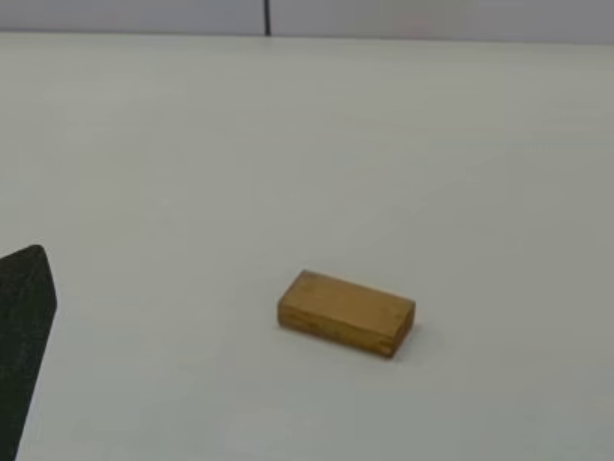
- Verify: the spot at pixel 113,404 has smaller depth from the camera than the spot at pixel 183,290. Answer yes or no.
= yes
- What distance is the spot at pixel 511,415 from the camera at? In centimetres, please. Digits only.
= 40.8
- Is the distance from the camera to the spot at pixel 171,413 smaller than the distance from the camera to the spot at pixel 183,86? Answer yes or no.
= yes
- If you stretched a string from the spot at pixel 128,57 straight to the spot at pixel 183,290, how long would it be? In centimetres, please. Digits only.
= 28.4
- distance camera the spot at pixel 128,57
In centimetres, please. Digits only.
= 71.5
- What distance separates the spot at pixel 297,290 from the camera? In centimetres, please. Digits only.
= 45.7
